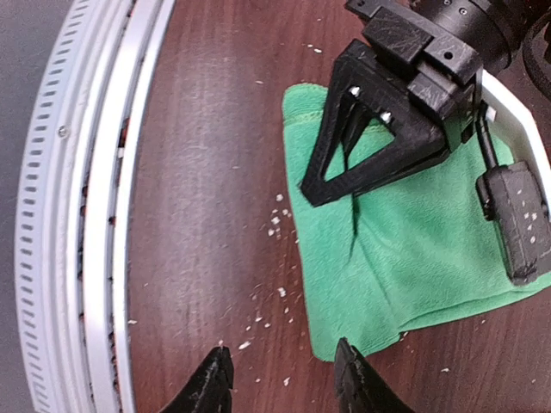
Let me know the depth of the spot at pixel column 343, row 305.
A) 16.5cm B) 10.3cm
A
How long would a straight line from the spot at pixel column 138, row 272 to the spot at pixel column 407, row 275 be?
A) 18.4cm B) 35.1cm
A
Where along the depth axis is the spot at pixel column 421, row 378, counting from the camera?
A) 17.9cm B) 29.8cm
A
Estimate how far the spot at pixel column 151, row 176 lies from the spot at pixel column 276, row 367 in the physical scene.
A) 7.4cm B) 16.1cm
B
The spot at pixel column 343, row 305 from the spot at pixel column 114, row 326, distance?
A) 4.1cm B) 34.7cm C) 8.3cm D) 17.0cm
D
What's the z-distance of the spot at pixel column 114, row 326 from the camera?
A) 7.5cm B) 18.6cm C) 11.8cm D) 29.3cm
B
